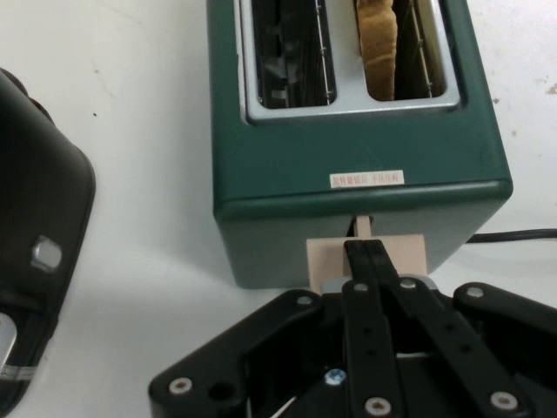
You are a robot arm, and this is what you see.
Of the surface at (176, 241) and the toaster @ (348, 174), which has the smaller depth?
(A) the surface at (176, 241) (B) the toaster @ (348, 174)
B
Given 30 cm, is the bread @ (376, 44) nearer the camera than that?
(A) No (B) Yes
B
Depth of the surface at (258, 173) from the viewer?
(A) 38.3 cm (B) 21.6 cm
B
